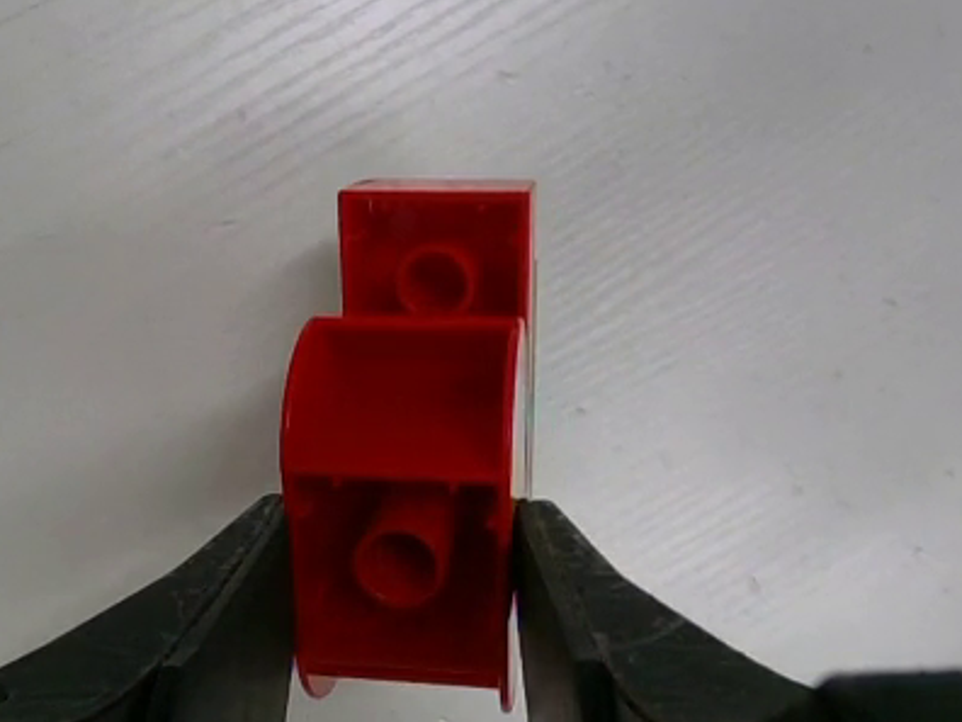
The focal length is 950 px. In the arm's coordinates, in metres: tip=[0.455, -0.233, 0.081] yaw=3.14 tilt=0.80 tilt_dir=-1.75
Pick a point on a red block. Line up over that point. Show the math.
Red block: pixel (399, 404)
Spot straight below the gripper: (404, 515)
Offset right in the picture ≈ -0.001 m
Offset up in the picture ≈ 0.018 m
Picture right, in the arm's axes = (cos(yaw), sin(yaw)) = (cos(3.14), sin(3.14)) = (-1.000, 0.002)
Picture up, in the arm's axes = (-sin(yaw), cos(yaw)) = (-0.002, -1.000)
Move = offset right * picture right + offset up * picture up = -0.001 * (-1.000, 0.002) + 0.018 * (-0.002, -1.000) = (0.001, -0.018) m
Goal = tip + move = (0.455, -0.233) + (0.001, -0.018) = (0.456, -0.251) m
Distance to move = sqrt(0.001^2 + (-0.018)^2) = 0.018 m
Lined up to begin with (within 0.02 m)? 0.018 < 0.02, so yes
